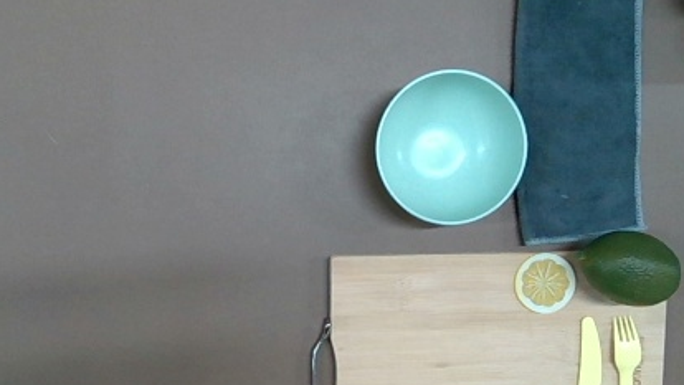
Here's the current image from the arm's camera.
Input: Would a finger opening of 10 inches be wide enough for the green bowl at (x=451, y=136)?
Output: yes
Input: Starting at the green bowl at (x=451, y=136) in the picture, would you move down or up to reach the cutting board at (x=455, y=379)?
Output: down
